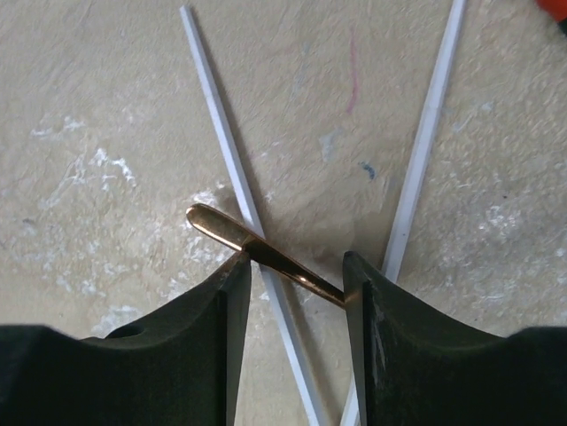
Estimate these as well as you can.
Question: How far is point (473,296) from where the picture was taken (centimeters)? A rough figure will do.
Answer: 14

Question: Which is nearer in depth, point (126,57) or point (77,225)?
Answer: point (126,57)

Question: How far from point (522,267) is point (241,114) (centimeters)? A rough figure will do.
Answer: 12

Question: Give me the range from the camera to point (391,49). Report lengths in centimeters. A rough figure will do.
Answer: 13

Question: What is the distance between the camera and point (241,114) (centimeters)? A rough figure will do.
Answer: 15

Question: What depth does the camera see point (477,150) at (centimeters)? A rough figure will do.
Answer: 13

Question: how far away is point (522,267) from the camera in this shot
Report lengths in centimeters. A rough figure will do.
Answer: 14

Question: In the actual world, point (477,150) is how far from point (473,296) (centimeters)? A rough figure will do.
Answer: 6

